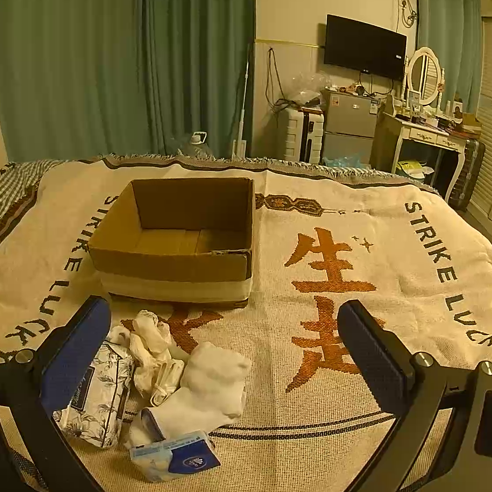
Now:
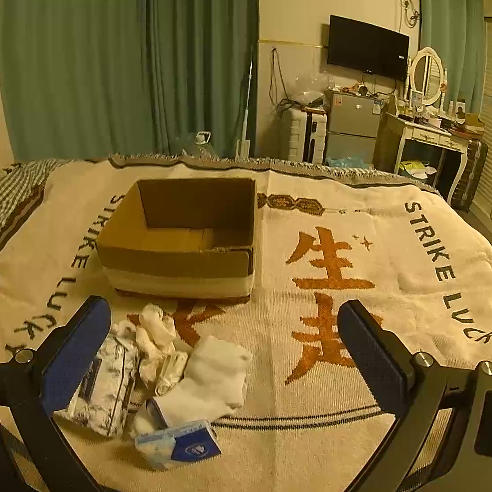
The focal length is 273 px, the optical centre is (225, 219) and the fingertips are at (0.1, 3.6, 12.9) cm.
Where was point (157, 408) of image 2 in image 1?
[152, 419]
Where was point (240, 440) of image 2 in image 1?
[239, 450]
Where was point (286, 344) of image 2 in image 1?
[286, 350]
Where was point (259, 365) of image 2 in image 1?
[259, 372]
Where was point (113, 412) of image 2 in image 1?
[107, 423]
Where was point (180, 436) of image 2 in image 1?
[177, 448]
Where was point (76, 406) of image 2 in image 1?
[68, 416]
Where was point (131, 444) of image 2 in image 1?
[127, 456]
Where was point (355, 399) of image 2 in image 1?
[359, 407]
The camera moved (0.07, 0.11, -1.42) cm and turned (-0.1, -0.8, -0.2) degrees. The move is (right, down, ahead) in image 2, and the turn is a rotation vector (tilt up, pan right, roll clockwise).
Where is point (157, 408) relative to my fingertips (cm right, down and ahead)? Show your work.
Same point in image 1: (152, 419)
Lens distortion: too large to triangulate
Estimated depth ≈ 20.5 cm
Right of the camera ≈ -6.4 cm
Down from the camera ≈ 17.8 cm
From the fingertips = (right, down, depth) − fingertips = (-6.4, 17.8, 20.5) − (0.1, 3.6, 12.9) = (-6.5, 14.2, 7.6) cm
Between the fingers? no
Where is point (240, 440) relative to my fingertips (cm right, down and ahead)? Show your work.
Same point in image 1: (239, 450)
Lens distortion: too large to triangulate
Estimated depth ≈ 20.9 cm
Right of the camera ≈ 1.5 cm
Down from the camera ≈ 22.5 cm
From the fingertips = (right, down, depth) − fingertips = (1.5, 22.5, 20.9) − (0.1, 3.6, 12.9) = (1.4, 18.9, 8.0) cm
Between the fingers? no
